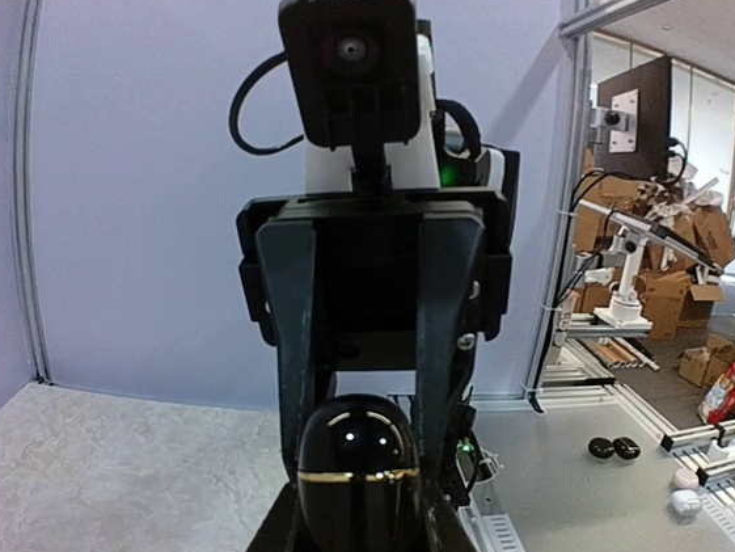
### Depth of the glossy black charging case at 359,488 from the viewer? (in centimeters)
6.5 cm.

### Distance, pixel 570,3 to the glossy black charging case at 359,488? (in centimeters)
88.7 cm.

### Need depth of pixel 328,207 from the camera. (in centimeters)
15.1 cm.

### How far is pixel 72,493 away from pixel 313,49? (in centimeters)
64.1 cm.

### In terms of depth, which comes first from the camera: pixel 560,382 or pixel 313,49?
Pixel 313,49.

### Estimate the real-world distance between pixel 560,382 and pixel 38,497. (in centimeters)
101.4 cm.

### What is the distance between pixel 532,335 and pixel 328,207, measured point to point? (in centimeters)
77.2 cm.

